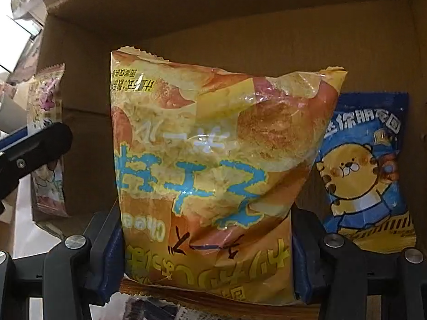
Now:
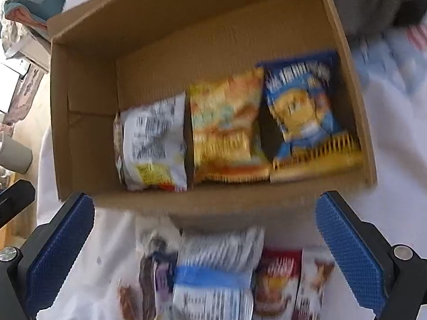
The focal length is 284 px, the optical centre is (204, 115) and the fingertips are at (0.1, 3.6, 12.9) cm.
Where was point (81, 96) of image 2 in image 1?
[77, 87]
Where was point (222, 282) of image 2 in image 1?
out of view
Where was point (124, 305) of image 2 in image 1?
out of view
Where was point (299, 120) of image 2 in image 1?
[355, 190]
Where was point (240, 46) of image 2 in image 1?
[298, 60]
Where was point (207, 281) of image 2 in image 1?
out of view
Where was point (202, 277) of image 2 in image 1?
out of view
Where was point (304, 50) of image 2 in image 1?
[381, 85]
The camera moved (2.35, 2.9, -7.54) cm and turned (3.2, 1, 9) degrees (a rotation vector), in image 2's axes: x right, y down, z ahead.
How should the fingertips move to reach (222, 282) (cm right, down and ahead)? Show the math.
Match in image 1: out of view, so can't triangulate
Depth by eye ≈ 17.7 cm
Right of the camera ≈ 1.2 cm
Down from the camera ≈ 11.9 cm
Offset = (right, down, depth) - fingertips = (1.2, 11.9, 17.7) - (0.1, 3.6, 12.9) = (1.1, 8.3, 4.8) cm
If I closed now, would that point be between the fingertips? no
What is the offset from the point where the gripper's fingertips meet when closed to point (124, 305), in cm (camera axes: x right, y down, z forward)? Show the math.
Match in image 1: out of view, so can't triangulate
Depth by eye ≈ 24.0 cm
Right of the camera ≈ -8.4 cm
Down from the camera ≈ 19.9 cm
Offset = (right, down, depth) - fingertips = (-8.4, 19.9, 24.0) - (0.1, 3.6, 12.9) = (-8.5, 16.3, 11.1) cm
If I closed now, would that point be between the fingertips? no
